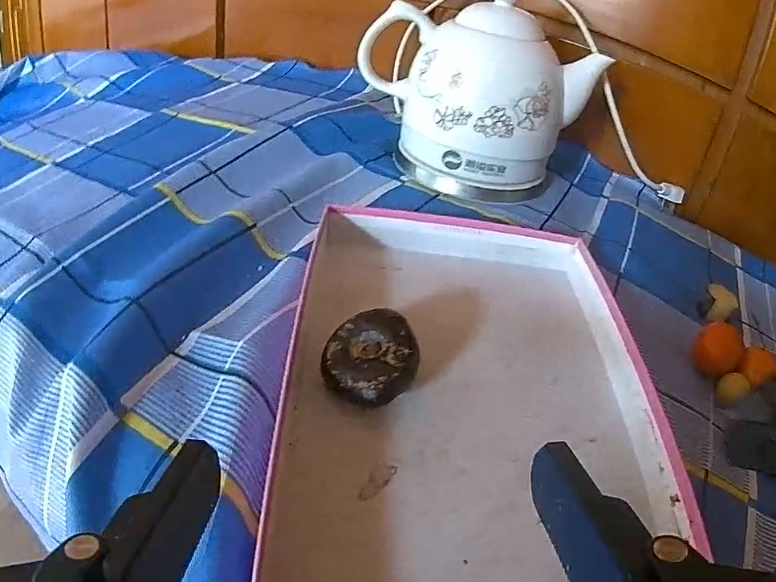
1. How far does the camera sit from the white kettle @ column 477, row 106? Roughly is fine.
37cm
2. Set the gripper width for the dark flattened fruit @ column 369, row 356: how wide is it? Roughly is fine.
5cm
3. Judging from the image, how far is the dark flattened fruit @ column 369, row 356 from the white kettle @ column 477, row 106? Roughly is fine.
25cm
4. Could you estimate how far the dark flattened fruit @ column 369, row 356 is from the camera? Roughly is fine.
23cm
